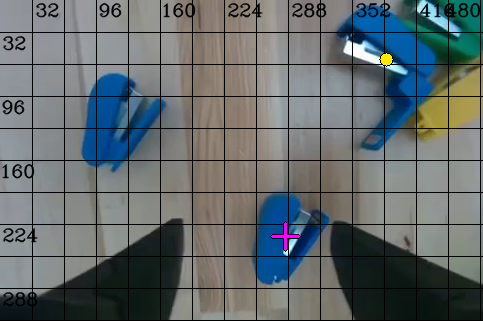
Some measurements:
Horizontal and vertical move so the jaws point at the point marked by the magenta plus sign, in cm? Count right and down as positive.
[1, 2]
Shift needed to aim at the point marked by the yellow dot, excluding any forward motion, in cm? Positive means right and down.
[5, -6]
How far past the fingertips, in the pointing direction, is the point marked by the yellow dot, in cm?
4
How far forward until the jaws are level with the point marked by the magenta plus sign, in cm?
3
